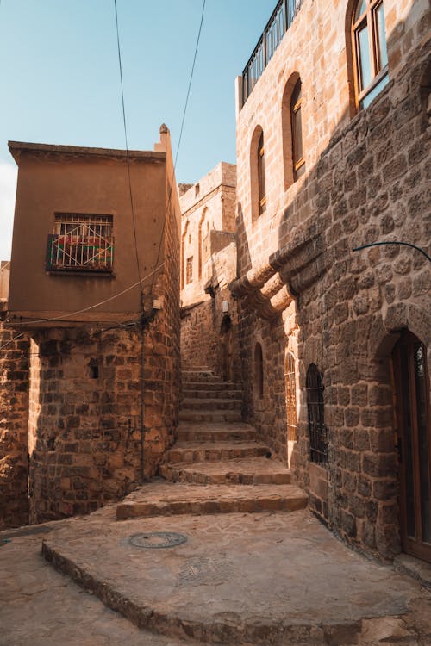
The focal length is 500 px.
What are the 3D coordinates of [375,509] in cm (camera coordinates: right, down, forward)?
(147, 171, 456)

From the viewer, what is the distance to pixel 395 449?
458 cm

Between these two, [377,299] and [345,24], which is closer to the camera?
[377,299]

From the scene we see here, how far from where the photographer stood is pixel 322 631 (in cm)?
330

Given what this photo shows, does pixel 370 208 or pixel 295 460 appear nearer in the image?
pixel 370 208

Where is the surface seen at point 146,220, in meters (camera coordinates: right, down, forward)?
(-1.20, -1.81, 8.73)

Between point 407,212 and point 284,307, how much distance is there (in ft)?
11.8

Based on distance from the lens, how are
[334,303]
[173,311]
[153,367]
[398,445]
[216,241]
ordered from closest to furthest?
1. [398,445]
2. [334,303]
3. [153,367]
4. [173,311]
5. [216,241]

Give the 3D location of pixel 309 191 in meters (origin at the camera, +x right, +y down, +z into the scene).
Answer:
(1.22, -1.72, 6.51)

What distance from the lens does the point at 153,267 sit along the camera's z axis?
867cm

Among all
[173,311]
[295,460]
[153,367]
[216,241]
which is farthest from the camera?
[216,241]

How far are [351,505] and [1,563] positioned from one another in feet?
12.1

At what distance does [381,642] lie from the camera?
3.22 metres

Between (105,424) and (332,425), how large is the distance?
4.10m

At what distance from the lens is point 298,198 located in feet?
22.6

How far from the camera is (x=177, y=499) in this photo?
665 centimetres

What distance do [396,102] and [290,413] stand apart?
15.1 feet

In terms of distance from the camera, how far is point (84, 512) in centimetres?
803

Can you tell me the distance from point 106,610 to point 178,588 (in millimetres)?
587

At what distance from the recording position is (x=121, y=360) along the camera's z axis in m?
8.30

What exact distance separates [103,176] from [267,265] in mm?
3426

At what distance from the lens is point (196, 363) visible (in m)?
15.6

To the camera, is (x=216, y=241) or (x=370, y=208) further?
(x=216, y=241)
